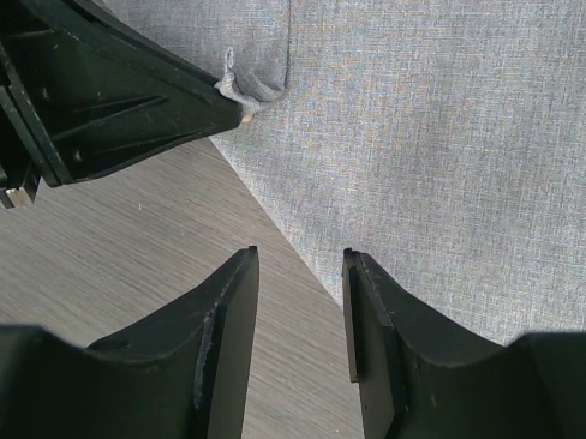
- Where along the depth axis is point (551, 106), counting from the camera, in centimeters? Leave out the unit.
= 18.8
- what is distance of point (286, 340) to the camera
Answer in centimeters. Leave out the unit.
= 26.8
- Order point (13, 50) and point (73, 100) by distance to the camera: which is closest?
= point (13, 50)
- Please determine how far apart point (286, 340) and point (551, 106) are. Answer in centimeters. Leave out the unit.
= 17.8
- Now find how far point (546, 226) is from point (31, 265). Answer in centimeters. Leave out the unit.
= 34.0
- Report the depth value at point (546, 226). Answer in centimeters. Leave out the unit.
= 19.7
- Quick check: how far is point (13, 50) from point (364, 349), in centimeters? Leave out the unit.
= 15.4
